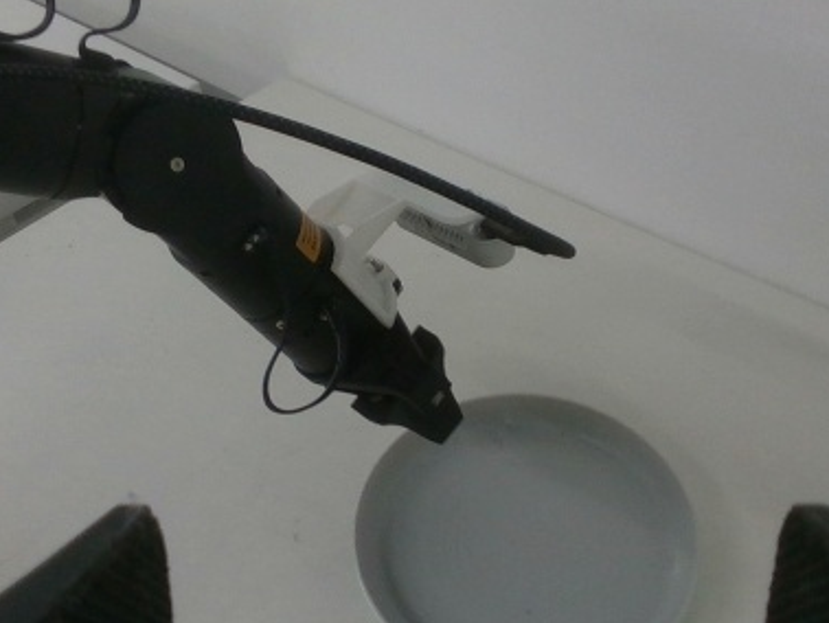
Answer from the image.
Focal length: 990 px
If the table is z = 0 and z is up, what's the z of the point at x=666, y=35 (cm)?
16.2 centimeters

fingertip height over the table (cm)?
37.0 centimeters

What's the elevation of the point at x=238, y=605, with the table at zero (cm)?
0.0 centimeters

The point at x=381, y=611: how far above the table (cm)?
1.7 centimeters

